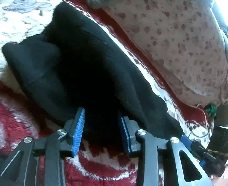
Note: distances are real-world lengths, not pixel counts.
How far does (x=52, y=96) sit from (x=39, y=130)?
0.044 m

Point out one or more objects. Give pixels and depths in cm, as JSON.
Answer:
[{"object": "black pants", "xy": [84, 67], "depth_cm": 12.0}, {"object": "large flowered pillow", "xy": [176, 37], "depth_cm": 43.9}]

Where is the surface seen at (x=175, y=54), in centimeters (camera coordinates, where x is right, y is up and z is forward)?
(30.3, 17.6, 46.9)

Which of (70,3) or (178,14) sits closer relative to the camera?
(70,3)

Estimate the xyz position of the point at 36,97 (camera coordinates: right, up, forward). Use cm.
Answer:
(-7.0, -0.5, 8.6)

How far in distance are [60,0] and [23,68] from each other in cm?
31.7

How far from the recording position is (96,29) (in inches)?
4.27

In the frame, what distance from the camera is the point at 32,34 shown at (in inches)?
5.01

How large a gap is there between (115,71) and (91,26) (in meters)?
0.058

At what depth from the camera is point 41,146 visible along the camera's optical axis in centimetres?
6.3

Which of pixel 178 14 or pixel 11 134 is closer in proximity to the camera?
pixel 11 134

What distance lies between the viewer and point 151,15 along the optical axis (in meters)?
0.381

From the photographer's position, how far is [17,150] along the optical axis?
48mm

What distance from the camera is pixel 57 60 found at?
0.114m

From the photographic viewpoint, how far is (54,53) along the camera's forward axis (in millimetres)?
114

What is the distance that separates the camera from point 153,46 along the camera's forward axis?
44.0cm

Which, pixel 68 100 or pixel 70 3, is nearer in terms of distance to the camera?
pixel 68 100

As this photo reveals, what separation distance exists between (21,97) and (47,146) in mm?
74
